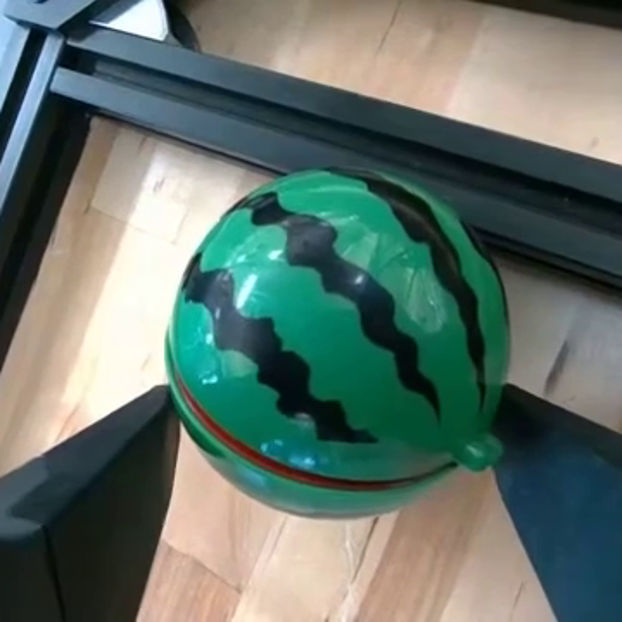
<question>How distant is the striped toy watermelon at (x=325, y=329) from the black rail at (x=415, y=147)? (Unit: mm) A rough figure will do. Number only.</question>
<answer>60</answer>
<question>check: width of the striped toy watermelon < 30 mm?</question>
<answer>nope</answer>
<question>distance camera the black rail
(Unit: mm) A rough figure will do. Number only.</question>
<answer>120</answer>
